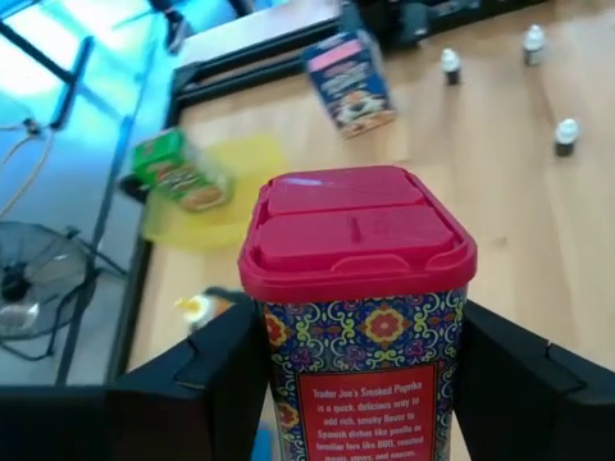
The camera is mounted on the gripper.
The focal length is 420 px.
Input: Report the depth value at pixel [374, 368].
Output: 84 millimetres
Input: Out of pixel [478, 215] and pixel [41, 324], which is closer in?
Output: pixel [478, 215]
Input: Checking: how far is pixel [41, 324] from pixel [509, 386]?
Output: 2041 millimetres
Input: Tell me how far into the scene pixel [272, 378] sits, measured from the camera.
Output: 90 millimetres
